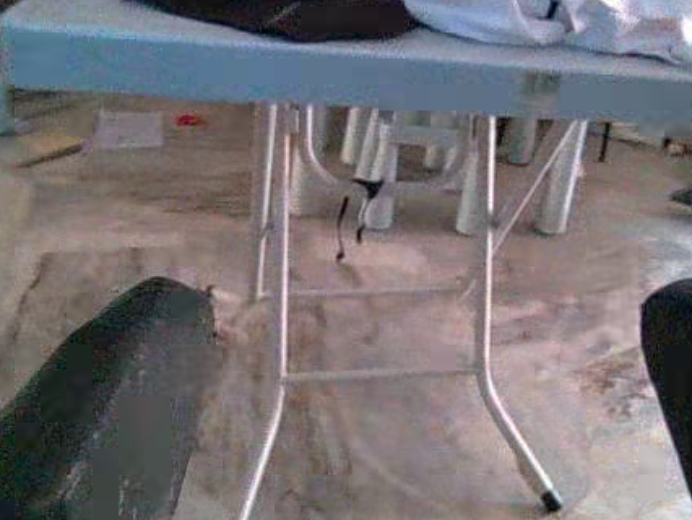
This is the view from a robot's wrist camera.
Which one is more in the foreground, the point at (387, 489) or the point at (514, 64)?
the point at (514, 64)
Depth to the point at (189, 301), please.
95 mm
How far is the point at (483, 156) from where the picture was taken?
996 mm
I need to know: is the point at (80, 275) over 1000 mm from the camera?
yes
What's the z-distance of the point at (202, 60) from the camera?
437 mm
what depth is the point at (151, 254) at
1476 mm
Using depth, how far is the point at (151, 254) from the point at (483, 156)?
808 mm
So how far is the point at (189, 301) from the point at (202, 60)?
375 mm
